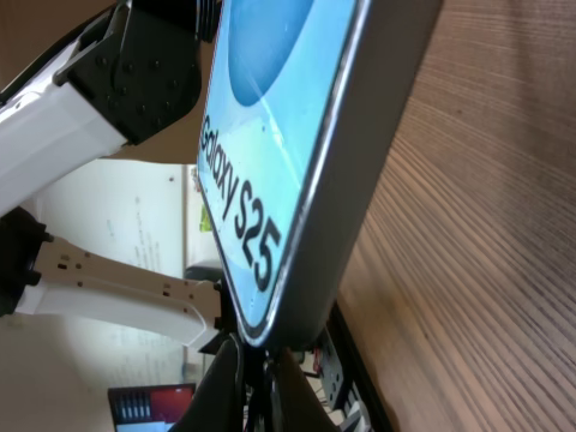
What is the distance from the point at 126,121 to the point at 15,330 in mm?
3704

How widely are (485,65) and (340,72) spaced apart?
264 millimetres

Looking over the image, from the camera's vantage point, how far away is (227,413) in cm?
6.1

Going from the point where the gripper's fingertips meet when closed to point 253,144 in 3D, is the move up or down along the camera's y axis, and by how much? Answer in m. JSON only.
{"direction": "up", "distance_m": 0.045}

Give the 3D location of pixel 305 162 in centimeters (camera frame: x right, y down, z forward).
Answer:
(0.2, -0.5, 3.9)

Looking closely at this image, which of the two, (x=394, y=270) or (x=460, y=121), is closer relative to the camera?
(x=460, y=121)

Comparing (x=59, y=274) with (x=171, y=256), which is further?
(x=171, y=256)

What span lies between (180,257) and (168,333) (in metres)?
2.840

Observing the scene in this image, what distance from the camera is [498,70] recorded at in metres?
0.244

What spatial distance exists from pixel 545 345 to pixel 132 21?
0.267 metres

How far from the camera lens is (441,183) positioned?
299 mm

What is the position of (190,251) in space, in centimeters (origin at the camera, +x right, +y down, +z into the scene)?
(-79.0, 28.5, 308.3)

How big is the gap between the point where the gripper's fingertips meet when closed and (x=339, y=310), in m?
0.408

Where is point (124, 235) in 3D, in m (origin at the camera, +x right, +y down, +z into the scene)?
(-1.280, 0.155, 2.943)

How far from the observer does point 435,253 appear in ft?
1.000

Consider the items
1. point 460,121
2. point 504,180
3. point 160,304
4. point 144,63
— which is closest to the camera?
point 144,63

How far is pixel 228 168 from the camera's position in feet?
0.218

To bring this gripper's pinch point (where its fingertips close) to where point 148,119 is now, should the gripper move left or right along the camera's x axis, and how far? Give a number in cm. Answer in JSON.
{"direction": "left", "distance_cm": 7.2}

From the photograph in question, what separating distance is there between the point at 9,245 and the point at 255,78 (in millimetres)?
353

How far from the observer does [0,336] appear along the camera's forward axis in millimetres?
3045

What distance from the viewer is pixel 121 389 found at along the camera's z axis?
1677mm

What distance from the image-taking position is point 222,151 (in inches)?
2.83

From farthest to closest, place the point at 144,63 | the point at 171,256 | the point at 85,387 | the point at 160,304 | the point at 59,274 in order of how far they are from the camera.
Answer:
1. the point at 85,387
2. the point at 171,256
3. the point at 160,304
4. the point at 59,274
5. the point at 144,63

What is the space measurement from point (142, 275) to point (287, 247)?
38.9 cm

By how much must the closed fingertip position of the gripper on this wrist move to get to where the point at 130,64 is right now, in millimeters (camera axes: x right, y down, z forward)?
(-74, -113, 100)

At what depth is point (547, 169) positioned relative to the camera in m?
0.212
